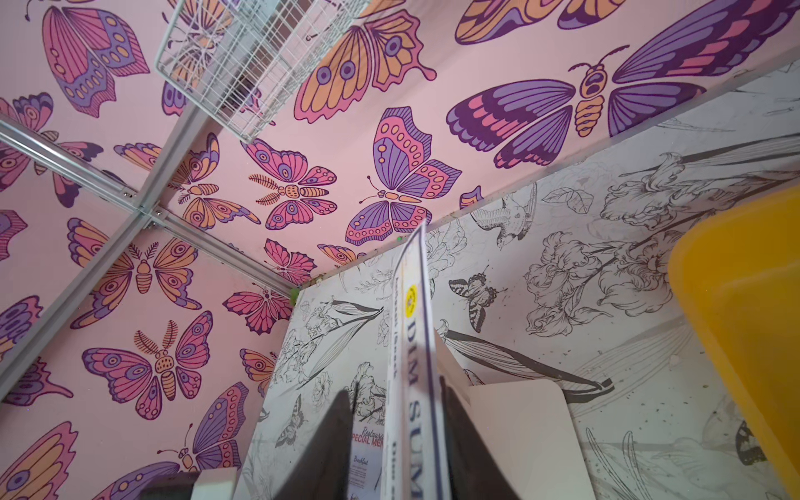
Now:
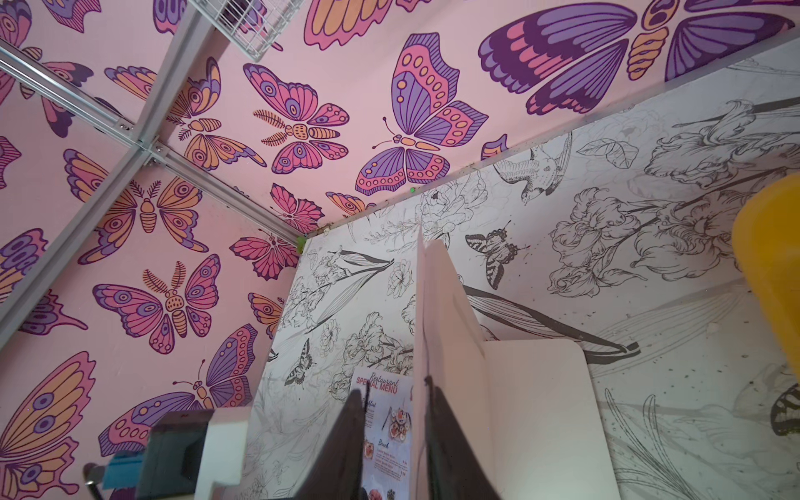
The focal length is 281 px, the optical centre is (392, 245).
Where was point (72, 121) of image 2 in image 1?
[79, 192]
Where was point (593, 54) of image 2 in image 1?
[544, 118]
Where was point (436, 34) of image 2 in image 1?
[409, 107]
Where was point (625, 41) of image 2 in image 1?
[569, 107]
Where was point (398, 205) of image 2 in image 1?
[386, 254]
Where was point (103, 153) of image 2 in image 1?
[105, 220]
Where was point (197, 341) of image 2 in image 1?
[186, 403]
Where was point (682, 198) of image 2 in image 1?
[634, 239]
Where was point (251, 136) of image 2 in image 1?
[247, 197]
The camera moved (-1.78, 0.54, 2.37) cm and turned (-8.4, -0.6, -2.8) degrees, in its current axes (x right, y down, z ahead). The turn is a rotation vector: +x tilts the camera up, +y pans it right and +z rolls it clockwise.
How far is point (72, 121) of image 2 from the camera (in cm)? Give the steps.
Same point in image 1: (79, 192)
Lens distortion: small, but non-square pixels can throw off triangulation
Depth by eye ≈ 52.4 cm
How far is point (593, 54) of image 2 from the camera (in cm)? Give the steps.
Same point in image 1: (544, 118)
Lens distortion: small, but non-square pixels can throw off triangulation
Depth by eye ≈ 35.0 cm
